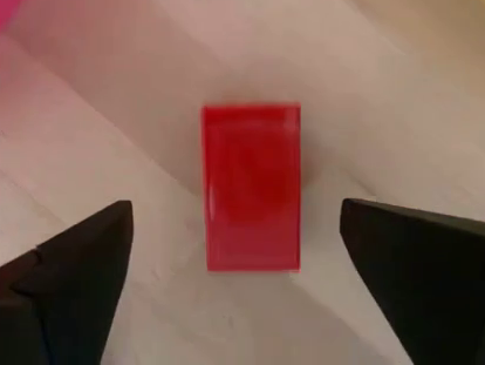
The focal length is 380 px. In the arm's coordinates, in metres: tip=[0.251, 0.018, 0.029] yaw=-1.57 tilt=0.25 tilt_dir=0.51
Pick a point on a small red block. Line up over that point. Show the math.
Small red block: pixel (251, 187)
Going straight down, the gripper lands at: (246, 195)
Offset right in the picture: about 0.002 m
Offset up in the picture: about 0.003 m
Picture right, in the arm's axes = (cos(yaw), sin(yaw)) = (cos(-1.57), sin(-1.57)) = (0.001, -1.000)
Picture up, in the arm's axes = (-sin(yaw), cos(yaw)) = (1.000, 0.001)
Move = offset right * picture right + offset up * picture up = 0.002 * (0.001, -1.000) + 0.003 * (1.000, 0.001) = (0.003, -0.002) m
New position = tip + move = (0.251, 0.018) + (0.003, -0.002) = (0.254, 0.016) m
Distance to move = sqrt(0.003^2 + (-0.002)^2) = 0.004 m
Already lined up (within 0.02 m)? 0.004 < 0.02, so yes
